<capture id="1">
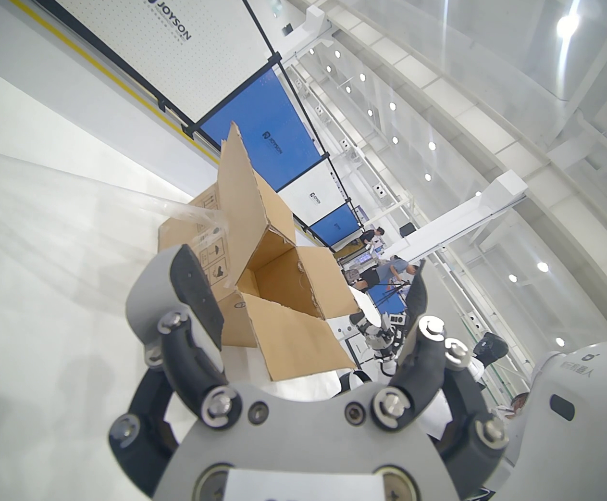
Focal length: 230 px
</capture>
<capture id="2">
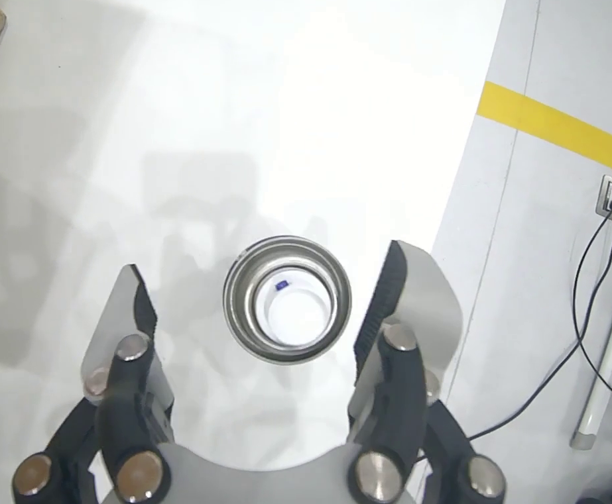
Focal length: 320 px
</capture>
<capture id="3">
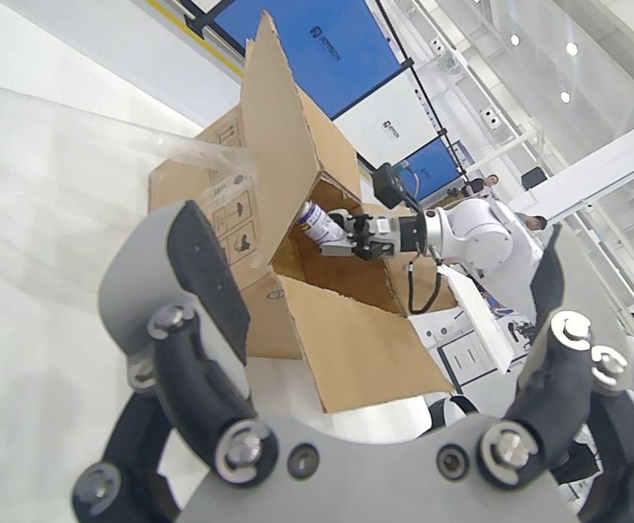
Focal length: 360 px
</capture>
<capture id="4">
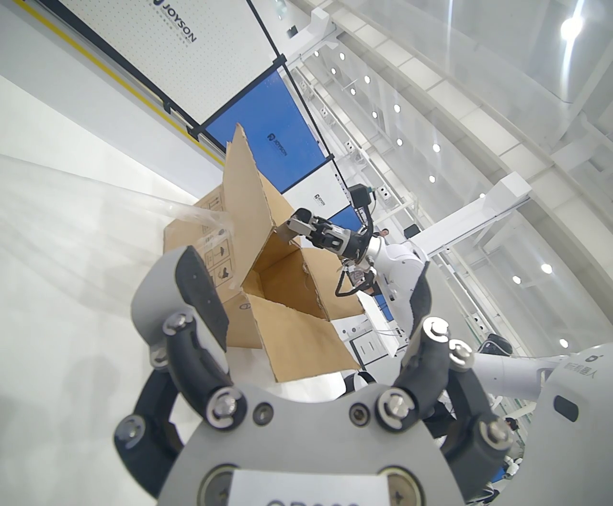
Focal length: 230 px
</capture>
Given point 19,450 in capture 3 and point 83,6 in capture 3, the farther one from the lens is point 83,6 in capture 3.
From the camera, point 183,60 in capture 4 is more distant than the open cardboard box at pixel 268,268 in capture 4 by 3.6 feet.
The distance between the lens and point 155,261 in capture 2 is 0.6 feet.
